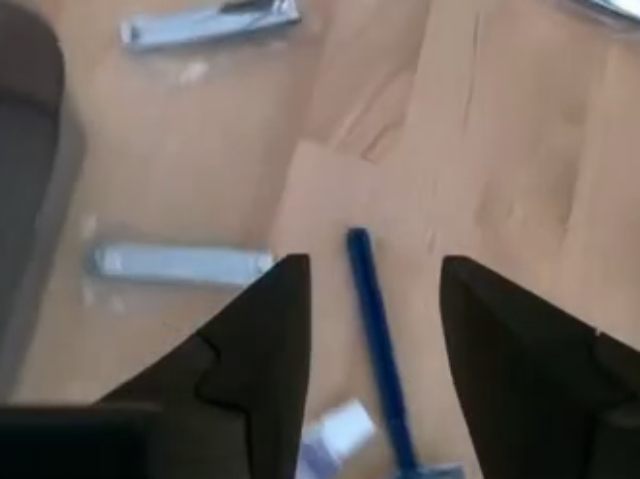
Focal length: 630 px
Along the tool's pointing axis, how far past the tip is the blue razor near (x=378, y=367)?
5.3 in more.
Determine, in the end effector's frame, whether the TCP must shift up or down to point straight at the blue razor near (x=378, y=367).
It's down in the gripper's frame.
